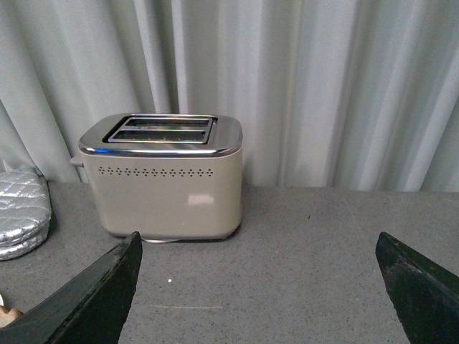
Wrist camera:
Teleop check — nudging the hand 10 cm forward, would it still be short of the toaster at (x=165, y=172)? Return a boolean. true
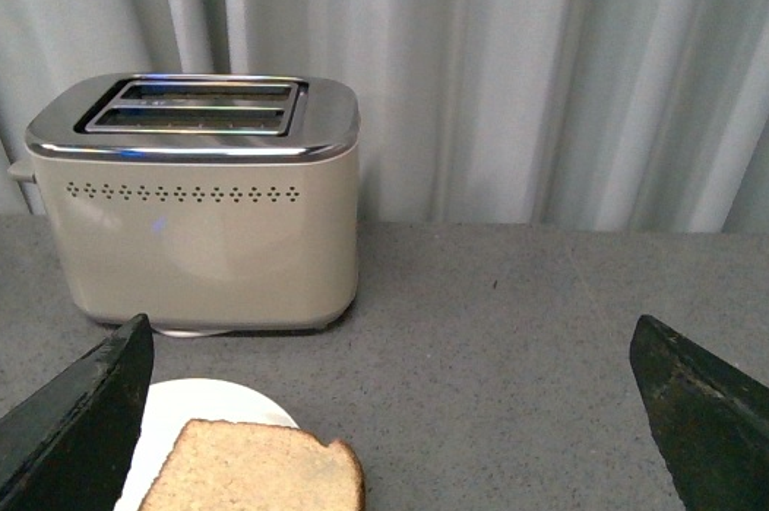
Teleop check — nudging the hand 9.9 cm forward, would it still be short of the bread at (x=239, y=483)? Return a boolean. true
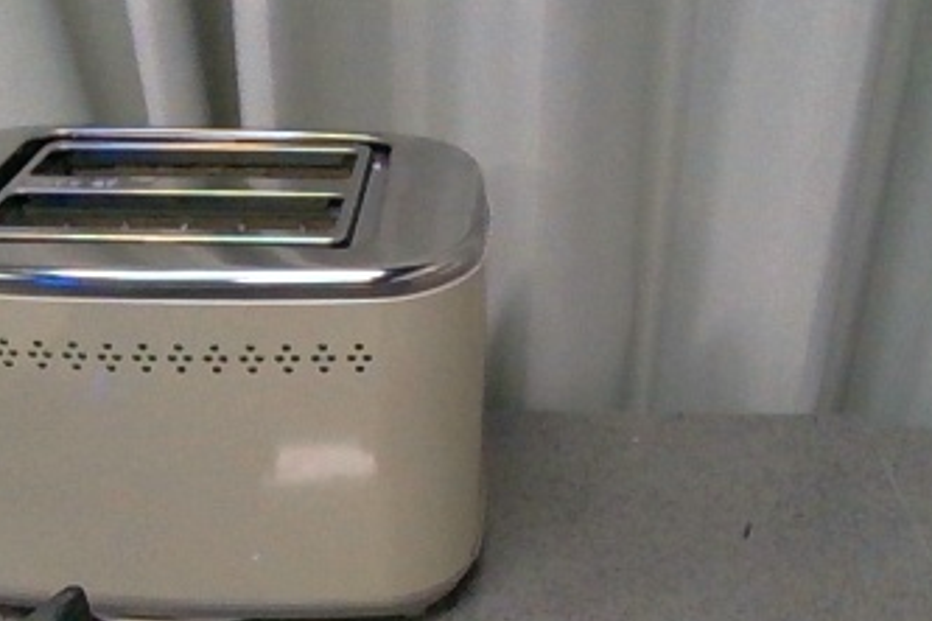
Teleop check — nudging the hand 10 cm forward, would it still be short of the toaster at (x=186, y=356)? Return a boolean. true
